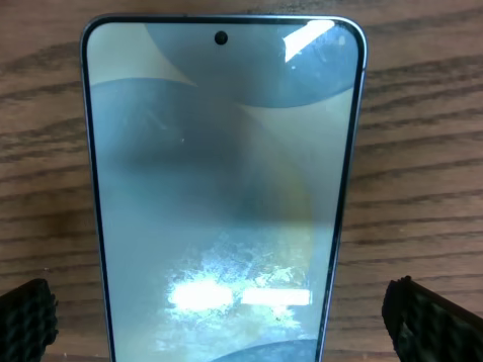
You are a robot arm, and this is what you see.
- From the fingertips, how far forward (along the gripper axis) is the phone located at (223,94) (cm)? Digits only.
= 2.0
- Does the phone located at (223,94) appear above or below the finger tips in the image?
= above
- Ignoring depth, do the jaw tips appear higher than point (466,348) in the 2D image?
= yes
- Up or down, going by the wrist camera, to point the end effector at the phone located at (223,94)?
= up
